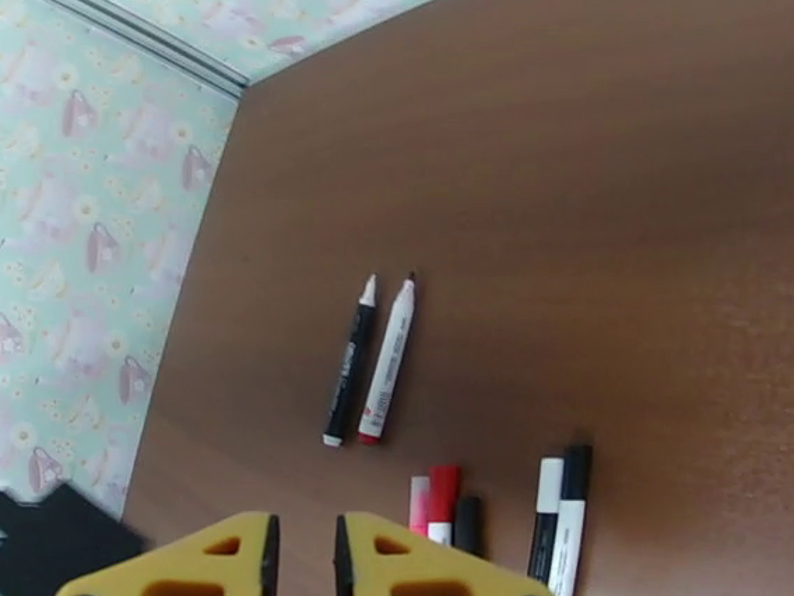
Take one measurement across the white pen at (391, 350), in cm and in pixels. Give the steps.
Physical span ≈ 12.8 cm
Endpoints: (367, 442), (413, 273)
Span in the image = sqrt((413 - 367)^2 + (442 - 273)^2) = 175 px
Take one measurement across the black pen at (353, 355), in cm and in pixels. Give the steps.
Physical span ≈ 13.7 cm
Endpoints: (330, 444), (375, 275)
Span in the image = sqrt((375 - 330)^2 + (444 - 275)^2) = 175 px
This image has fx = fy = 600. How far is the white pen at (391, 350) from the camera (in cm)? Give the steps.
Distance = focal length * physical span / span in the image = 600 * 12.8 / 175 = 43.9 cm
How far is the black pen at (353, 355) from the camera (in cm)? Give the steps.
Distance = focal length * physical span / span in the image = 600 * 13.7 / 175 = 47.0 cm
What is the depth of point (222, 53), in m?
0.84
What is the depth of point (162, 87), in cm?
83.2
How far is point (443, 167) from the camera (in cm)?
46.6
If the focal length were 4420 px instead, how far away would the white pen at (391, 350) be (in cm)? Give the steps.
Distance = focal length * physical span / span in the image = 4420 * 12.8 / 175 = 323.3 cm
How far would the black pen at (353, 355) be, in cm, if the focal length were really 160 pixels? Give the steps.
Distance = focal length * physical span / span in the image = 160 * 13.7 / 175 = 12.5 cm
